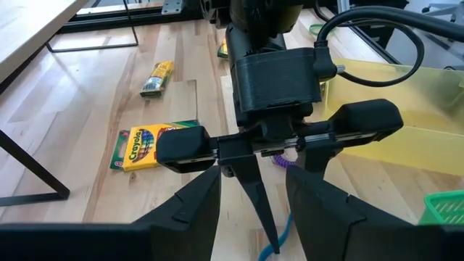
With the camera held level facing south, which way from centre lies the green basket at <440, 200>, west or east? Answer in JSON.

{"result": "west"}

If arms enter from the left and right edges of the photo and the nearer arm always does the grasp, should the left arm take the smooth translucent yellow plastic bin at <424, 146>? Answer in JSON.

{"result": "no"}

